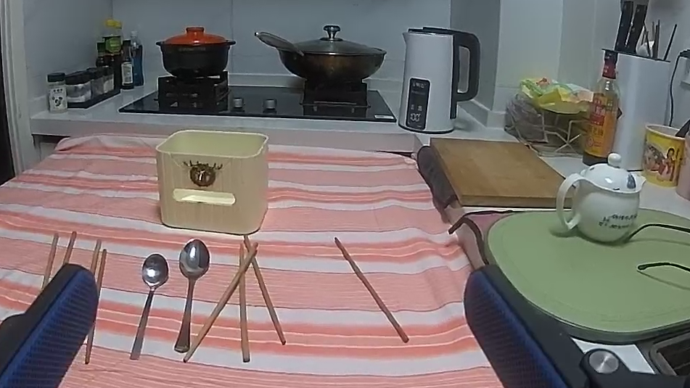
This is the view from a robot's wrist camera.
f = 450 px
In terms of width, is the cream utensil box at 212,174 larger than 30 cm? Nope
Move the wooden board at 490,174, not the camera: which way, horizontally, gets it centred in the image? Left
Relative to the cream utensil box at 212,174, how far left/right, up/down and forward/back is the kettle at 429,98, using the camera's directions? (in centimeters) Right 45.1 cm, up 14.1 cm, forward 35.3 cm
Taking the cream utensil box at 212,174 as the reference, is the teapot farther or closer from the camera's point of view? Closer
